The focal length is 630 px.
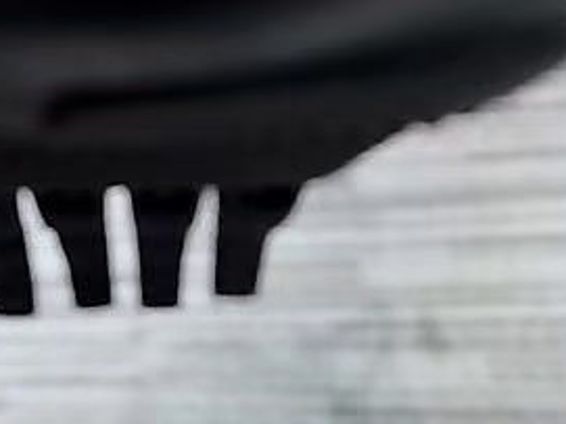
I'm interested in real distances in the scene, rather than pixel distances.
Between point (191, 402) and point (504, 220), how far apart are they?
0.34 m

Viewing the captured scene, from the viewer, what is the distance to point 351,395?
0.57m

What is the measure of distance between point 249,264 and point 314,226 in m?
0.52

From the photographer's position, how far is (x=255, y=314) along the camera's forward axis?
0.61 meters

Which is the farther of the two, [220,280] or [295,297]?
[295,297]

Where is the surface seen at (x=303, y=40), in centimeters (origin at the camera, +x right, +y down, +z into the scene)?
(0.1, -1.4, 5.5)

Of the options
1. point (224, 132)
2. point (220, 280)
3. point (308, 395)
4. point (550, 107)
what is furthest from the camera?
point (550, 107)

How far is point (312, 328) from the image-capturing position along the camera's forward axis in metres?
0.60

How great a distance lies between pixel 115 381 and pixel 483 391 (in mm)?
337

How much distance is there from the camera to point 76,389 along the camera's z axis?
0.59 metres

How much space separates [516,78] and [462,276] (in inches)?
22.66

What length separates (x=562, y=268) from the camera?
0.62 m

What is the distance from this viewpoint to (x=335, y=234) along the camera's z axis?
0.65m

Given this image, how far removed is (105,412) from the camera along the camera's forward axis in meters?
0.58

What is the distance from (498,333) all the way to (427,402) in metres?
0.09

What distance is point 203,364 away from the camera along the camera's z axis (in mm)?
594

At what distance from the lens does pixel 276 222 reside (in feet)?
0.38

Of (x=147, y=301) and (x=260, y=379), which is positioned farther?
(x=260, y=379)

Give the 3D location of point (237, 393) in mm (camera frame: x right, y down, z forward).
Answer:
(-42, 172, 580)

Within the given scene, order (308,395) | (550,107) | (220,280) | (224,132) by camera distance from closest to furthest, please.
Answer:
(224,132) < (220,280) < (308,395) < (550,107)

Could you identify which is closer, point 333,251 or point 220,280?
point 220,280

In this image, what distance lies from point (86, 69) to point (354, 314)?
0.57 metres

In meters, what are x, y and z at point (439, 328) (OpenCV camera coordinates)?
(0.140, 0.108, 0.599)
